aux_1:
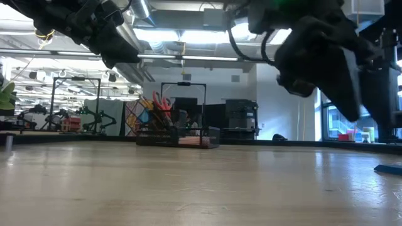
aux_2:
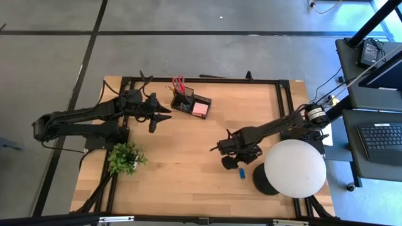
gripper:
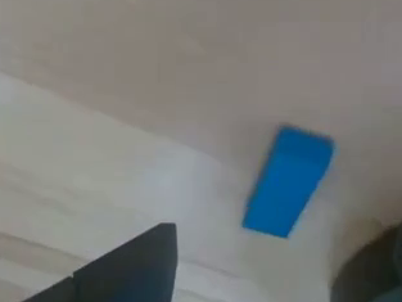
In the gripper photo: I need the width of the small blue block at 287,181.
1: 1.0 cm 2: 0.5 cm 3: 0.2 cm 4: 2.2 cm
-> 4
